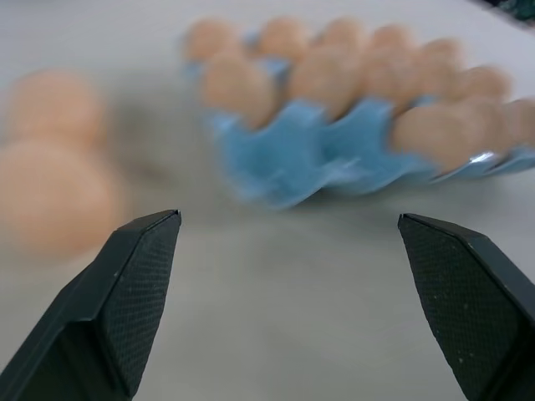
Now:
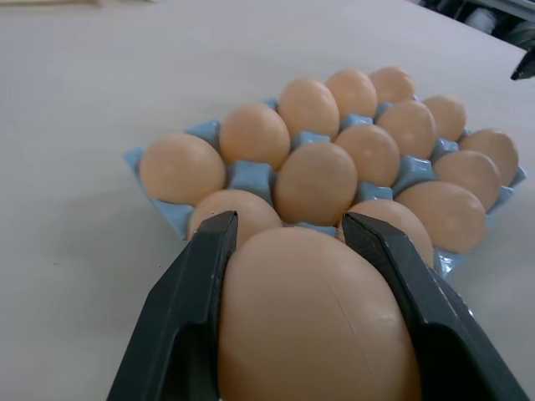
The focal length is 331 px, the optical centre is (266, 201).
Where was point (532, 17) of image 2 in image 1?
out of view
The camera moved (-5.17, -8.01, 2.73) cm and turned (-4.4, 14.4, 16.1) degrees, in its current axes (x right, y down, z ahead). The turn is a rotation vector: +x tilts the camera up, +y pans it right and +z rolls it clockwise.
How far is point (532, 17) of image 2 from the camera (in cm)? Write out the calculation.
Same point in image 1: out of view, so can't triangulate
Depth by eye ≈ 94.2 cm
